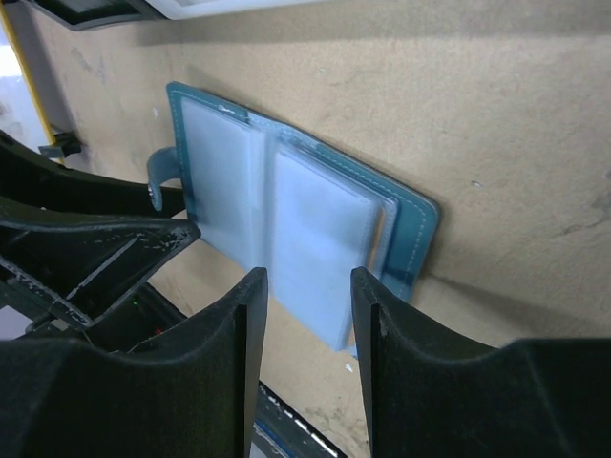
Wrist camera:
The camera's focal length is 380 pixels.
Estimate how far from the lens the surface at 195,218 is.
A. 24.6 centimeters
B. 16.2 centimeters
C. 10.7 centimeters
A. 24.6 centimeters
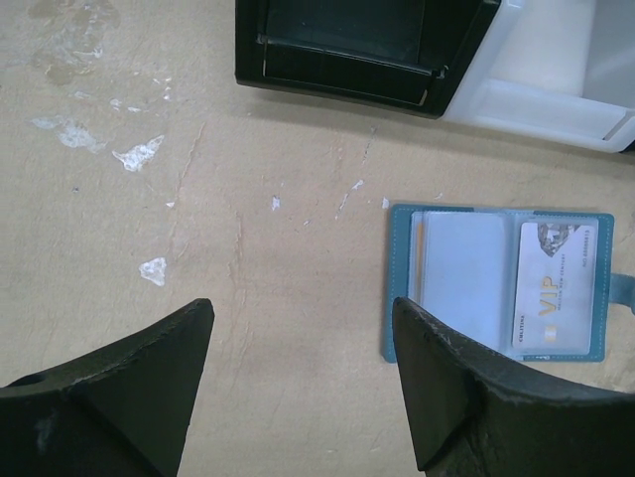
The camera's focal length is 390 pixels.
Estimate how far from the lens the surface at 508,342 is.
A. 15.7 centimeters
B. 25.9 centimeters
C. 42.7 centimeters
B. 25.9 centimeters
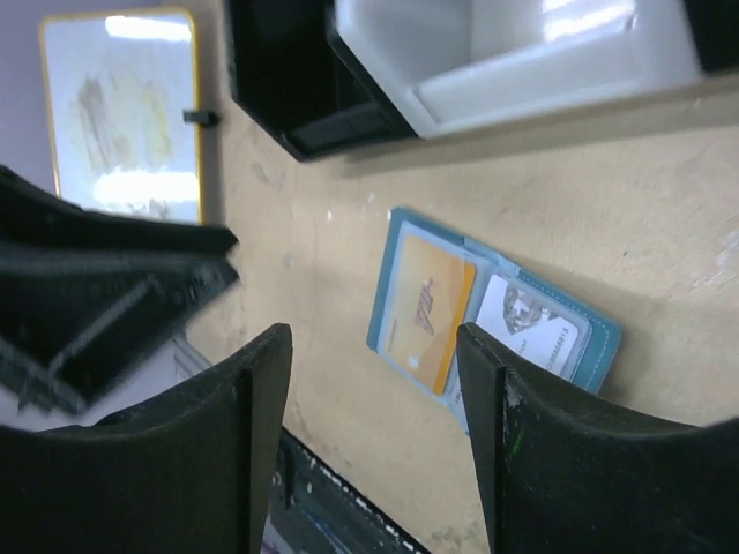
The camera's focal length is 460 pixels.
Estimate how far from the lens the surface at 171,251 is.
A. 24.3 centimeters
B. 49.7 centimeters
A. 24.3 centimeters
